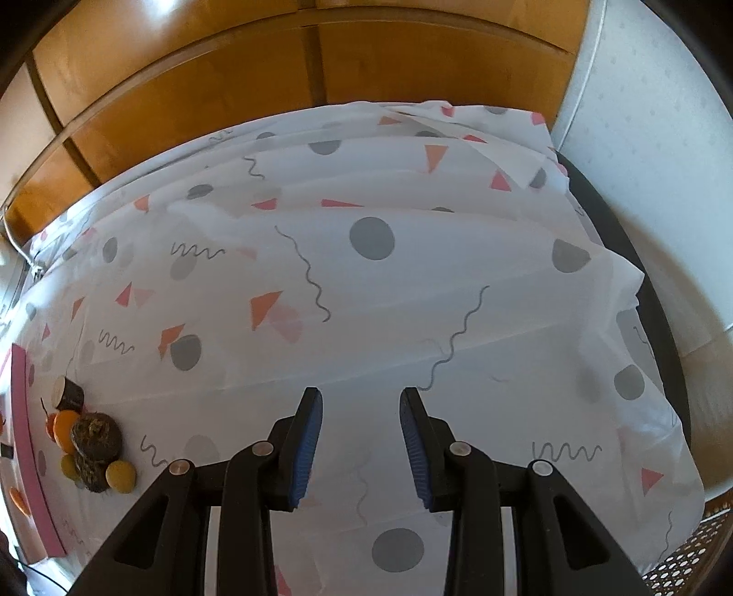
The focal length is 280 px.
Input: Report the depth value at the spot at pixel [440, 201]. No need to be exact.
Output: Around 225 millimetres
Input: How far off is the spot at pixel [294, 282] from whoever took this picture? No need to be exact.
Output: Around 199 millimetres
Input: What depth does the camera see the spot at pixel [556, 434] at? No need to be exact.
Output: Around 145 millimetres
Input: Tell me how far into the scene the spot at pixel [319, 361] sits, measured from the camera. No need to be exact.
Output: Around 173 millimetres
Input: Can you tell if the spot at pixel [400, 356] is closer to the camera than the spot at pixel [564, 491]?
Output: No
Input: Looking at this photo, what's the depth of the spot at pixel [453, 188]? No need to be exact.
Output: Around 228 millimetres
